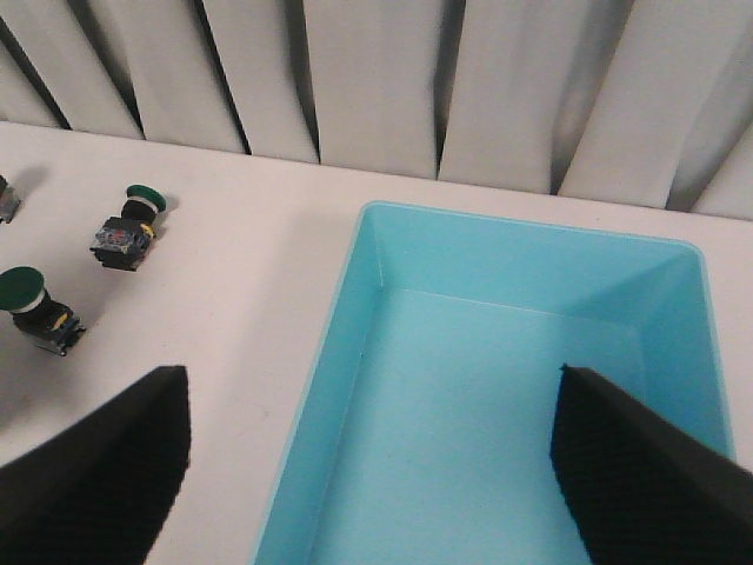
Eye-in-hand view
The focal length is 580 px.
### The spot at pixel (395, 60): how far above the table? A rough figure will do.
15 centimetres

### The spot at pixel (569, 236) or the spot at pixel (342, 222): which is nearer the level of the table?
the spot at pixel (342, 222)

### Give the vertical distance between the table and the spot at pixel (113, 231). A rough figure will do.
3 centimetres

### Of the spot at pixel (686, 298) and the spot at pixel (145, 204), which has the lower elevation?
the spot at pixel (145, 204)

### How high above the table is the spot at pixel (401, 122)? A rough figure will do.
8 centimetres

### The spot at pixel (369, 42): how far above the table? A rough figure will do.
16 centimetres

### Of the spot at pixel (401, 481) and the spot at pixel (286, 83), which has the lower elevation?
the spot at pixel (401, 481)

